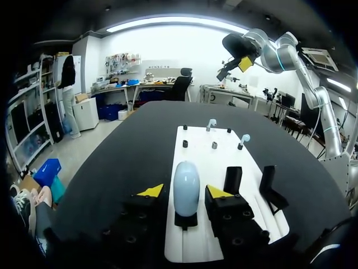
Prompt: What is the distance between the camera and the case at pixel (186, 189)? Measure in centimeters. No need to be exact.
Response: 9cm

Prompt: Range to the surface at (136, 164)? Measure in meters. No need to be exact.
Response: 0.19m

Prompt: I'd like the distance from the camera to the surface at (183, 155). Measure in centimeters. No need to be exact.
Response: 21cm

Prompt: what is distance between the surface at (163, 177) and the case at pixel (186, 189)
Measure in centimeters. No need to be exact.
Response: 9cm

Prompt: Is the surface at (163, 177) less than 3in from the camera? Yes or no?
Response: no

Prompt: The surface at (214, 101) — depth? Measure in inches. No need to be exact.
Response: 116in

